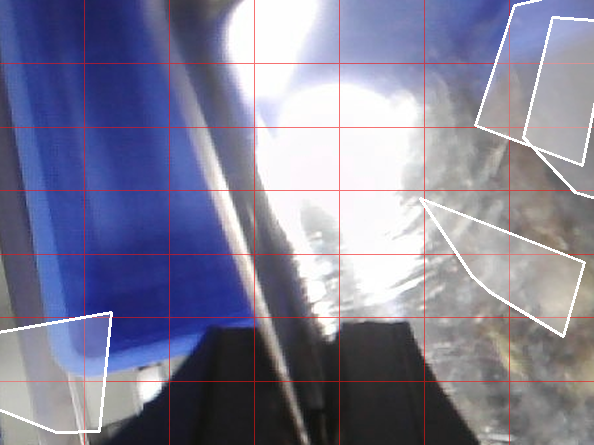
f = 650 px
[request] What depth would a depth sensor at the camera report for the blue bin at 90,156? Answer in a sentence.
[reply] That's 645 mm.
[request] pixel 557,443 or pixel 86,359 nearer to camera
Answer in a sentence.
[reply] Pixel 557,443 is closer.
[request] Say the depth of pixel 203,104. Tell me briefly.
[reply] Roughly 194 mm from the viewpoint.
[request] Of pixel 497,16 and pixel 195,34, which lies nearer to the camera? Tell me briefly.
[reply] Pixel 195,34, I think.
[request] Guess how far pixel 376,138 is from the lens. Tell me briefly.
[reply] 229 mm, roughly.
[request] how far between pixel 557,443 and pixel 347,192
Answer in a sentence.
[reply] It's about 115 mm.
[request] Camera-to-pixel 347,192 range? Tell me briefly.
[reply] Maybe 222 mm.
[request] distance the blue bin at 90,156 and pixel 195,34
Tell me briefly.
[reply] ~494 mm
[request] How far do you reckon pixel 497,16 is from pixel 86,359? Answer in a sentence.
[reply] It comes to 290 mm.
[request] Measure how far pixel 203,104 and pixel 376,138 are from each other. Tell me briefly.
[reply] Roughly 67 mm.
